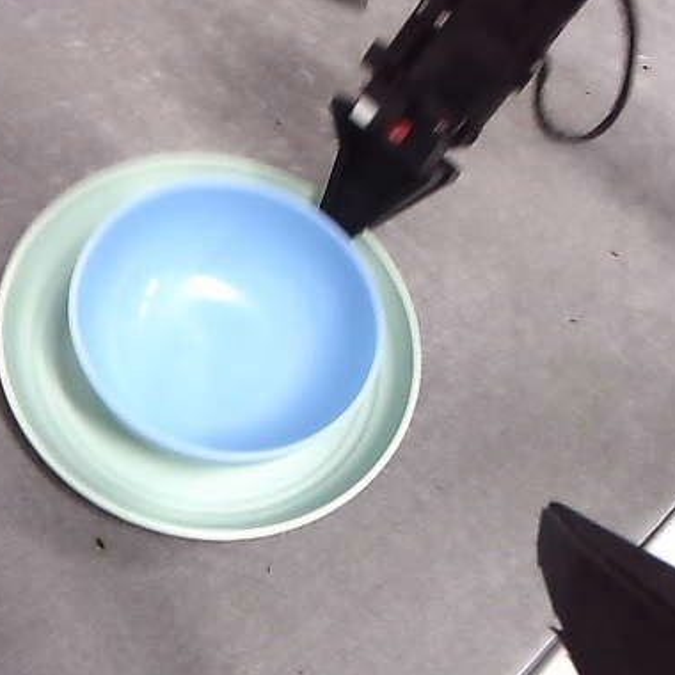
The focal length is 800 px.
<question>Which way do you shift the gripper sideways to narrow the gap between it and the blue bowl at pixel [224, 304]?</question>
<answer>left</answer>
<question>In the picture, does the path from the plate at pixel [153, 487] to the blue bowl at pixel [224, 304] go down or up?</question>
<answer>up</answer>
<question>Would the plate at pixel [153, 487] be described as being to the right of the gripper?</question>
<answer>nope</answer>
<question>Determine whether a 40 cm forward translation of the gripper leaves the fingertips short of the point level with the plate at pixel [153, 487].</question>
<answer>nope</answer>
